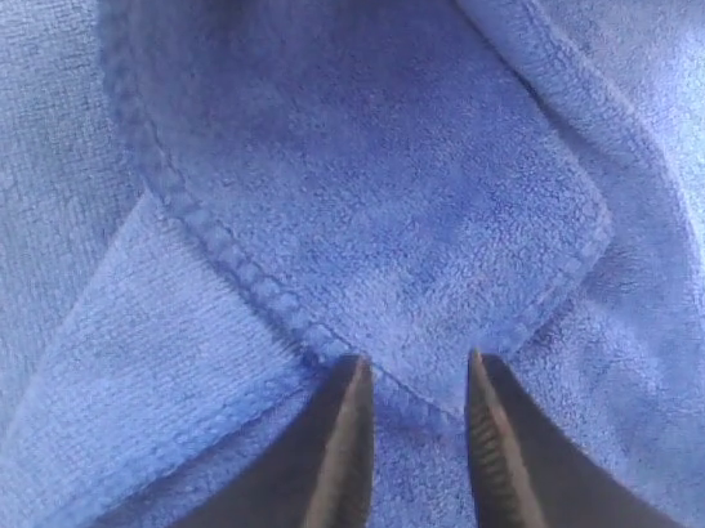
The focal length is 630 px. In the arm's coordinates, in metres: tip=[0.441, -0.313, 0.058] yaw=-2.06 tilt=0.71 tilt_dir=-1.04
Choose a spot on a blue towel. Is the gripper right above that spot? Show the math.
Blue towel: at (410, 160)
Spot straight below the gripper: (367, 397)
Gap right in the image: about 0.011 m
Gap up in the image: about 0.059 m
Image right, in the arm's axes = (cos(yaw), sin(yaw)) = (cos(-2.06), sin(-2.06)) = (-0.470, -0.883)
Image up, in the arm's axes = (-sin(yaw), cos(yaw)) = (0.883, -0.470)
Move = gap right * image right + gap up * image up = 0.011 * (-0.470, -0.883) + 0.059 * (0.883, -0.470) = (0.047, -0.037) m
Target = tip + move = (0.441, -0.313) + (0.047, -0.037) = (0.488, -0.350) m
Length of the move = sqrt(0.047^2 + (-0.037)^2) = 0.060 m
Lined up (within 0.02 m)? 0.060 >= 0.02, so no
